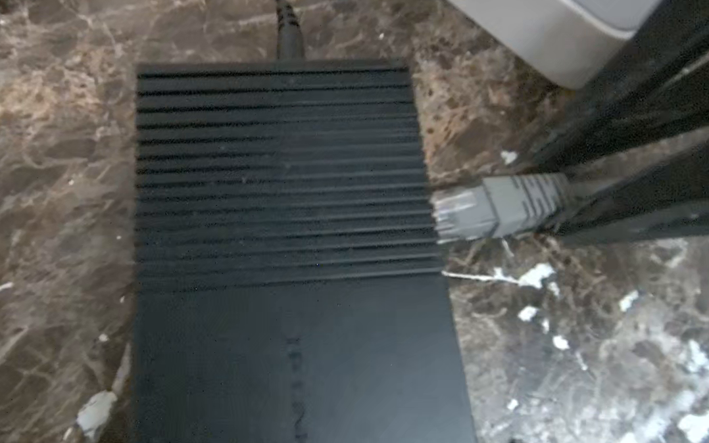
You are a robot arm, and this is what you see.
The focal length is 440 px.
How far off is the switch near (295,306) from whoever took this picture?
9.0 centimeters or so.
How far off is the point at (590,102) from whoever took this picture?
11.1 centimeters or so.
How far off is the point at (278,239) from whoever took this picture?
9.3 centimeters or so.
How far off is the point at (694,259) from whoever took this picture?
14.4 centimeters or so.
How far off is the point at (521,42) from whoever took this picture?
15.1 centimeters or so.
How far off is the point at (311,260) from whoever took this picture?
9.3 centimeters or so.
